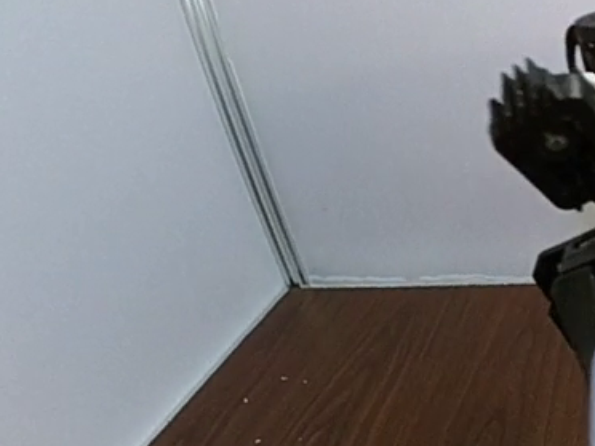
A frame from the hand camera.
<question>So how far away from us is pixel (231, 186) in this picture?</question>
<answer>Around 87.9 centimeters</answer>
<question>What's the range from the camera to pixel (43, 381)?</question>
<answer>Around 57.9 centimeters</answer>
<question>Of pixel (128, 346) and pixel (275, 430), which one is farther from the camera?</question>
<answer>Pixel (128, 346)</answer>
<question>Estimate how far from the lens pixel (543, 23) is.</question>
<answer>Around 57.7 centimeters</answer>
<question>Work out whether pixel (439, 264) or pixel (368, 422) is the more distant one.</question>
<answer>Pixel (439, 264)</answer>
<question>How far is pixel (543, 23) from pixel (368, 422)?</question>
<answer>Around 51.4 centimeters</answer>
